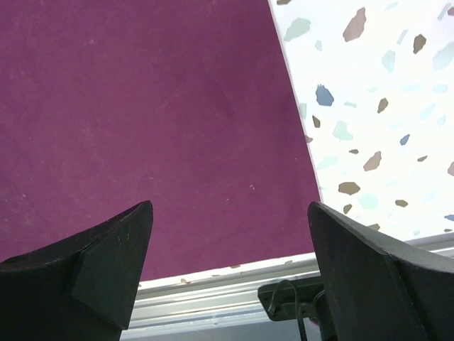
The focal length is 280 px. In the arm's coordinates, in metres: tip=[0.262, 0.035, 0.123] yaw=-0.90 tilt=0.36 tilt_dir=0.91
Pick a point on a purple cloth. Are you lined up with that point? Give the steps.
Purple cloth: at (159, 102)
Spot straight below the gripper: (242, 129)
Gap right in the picture ≈ -0.072 m
Gap up in the picture ≈ 0.023 m
Picture right, in the arm's axes = (cos(yaw), sin(yaw)) = (cos(-0.90), sin(-0.90)) = (0.622, -0.783)
Picture up, in the arm's axes = (-sin(yaw), cos(yaw)) = (0.783, 0.622)
Move = gap right × picture right + gap up × picture up = -0.072 × (0.622, -0.783) + 0.023 × (0.783, 0.622) = (-0.027, 0.071) m
Target = tip + move = (0.262, 0.035) + (-0.027, 0.071) = (0.235, 0.106) m
Length of the move = √((-0.027)² + 0.071²) = 0.076 m
Lined up (within 0.02 m)? 0.076 ≥ 0.02, so no
